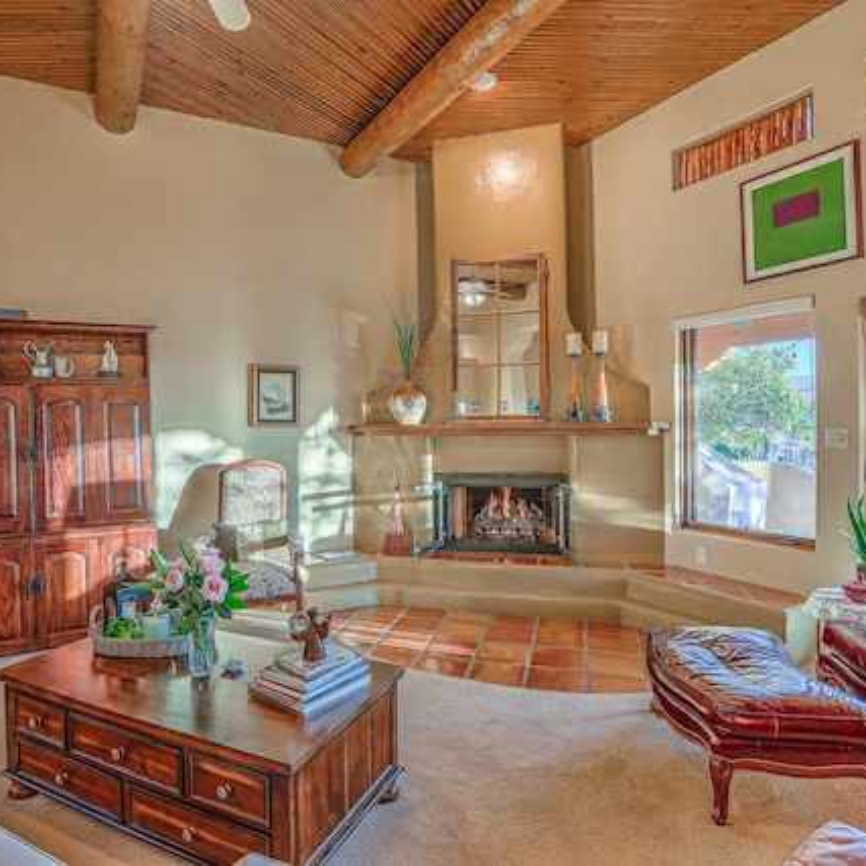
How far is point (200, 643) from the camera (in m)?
2.221
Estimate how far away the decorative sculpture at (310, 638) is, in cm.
207.0
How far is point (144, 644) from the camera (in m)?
2.396
